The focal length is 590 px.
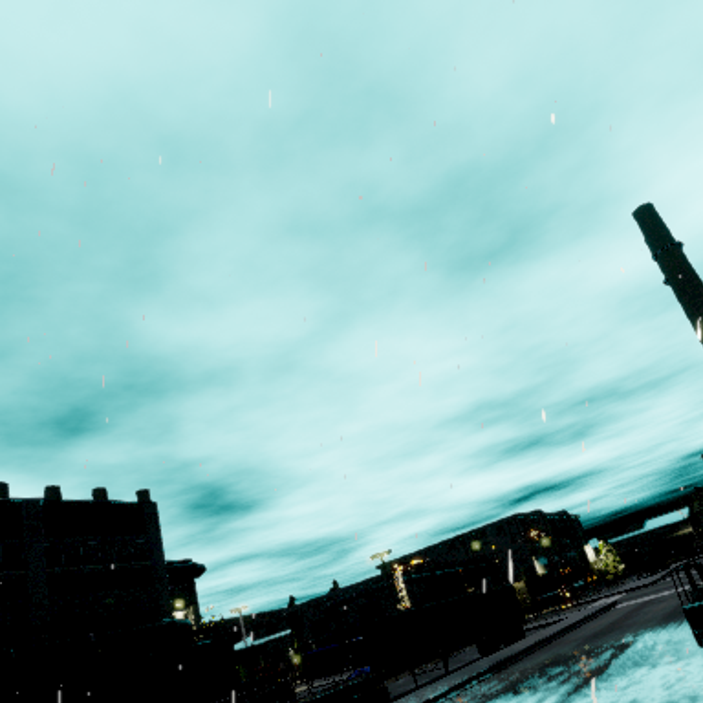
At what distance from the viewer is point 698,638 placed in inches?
659

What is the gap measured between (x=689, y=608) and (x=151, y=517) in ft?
107

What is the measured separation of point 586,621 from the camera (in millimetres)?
38118

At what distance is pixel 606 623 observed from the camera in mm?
33431

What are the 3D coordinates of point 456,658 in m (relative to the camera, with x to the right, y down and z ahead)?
(7.56, 22.28, 40.92)

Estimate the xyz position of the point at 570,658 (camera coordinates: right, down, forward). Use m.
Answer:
(8.97, 12.69, 23.28)

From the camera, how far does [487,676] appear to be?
81.6 feet

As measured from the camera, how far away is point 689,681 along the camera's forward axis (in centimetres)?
1314

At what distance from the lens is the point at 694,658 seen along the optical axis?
15672 mm

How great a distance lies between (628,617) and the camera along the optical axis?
32.7 meters

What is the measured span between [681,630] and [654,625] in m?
4.75

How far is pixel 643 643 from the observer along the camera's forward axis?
21227mm

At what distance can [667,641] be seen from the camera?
65.5 feet

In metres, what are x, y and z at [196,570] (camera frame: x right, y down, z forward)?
(-15.53, 22.17, 57.53)
